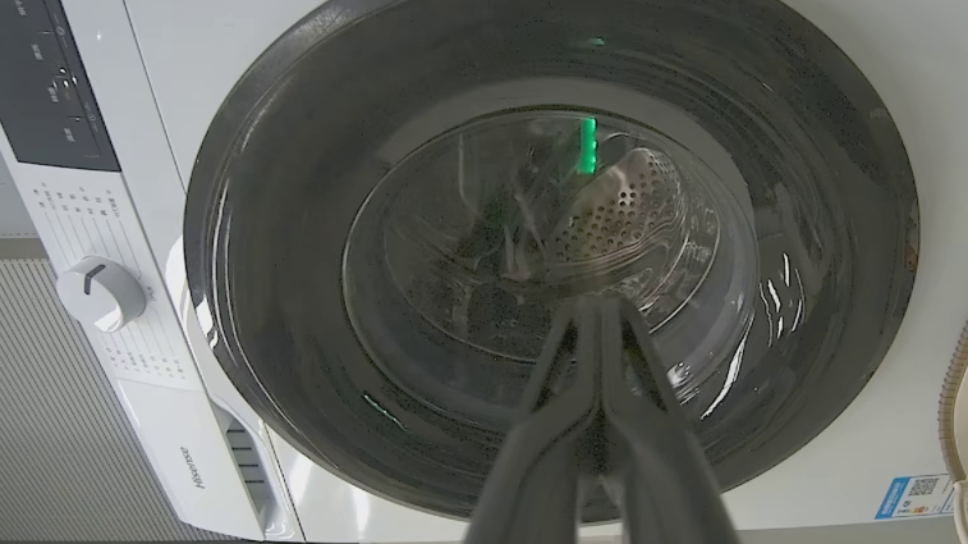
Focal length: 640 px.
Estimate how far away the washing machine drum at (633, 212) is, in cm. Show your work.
Actual size ~ 43.2 cm
Edge pixels: (186, 262), (912, 181)
Apparent size = sqrt((912 - 186)**2 + (262 - 181)**2) = 731 px
Depth = focal length * actual size / apparent size = 640 * 43.2 / 731 = 37.8 cm
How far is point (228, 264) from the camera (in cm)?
37.9
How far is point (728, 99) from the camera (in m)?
0.347
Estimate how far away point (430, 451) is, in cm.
50.0
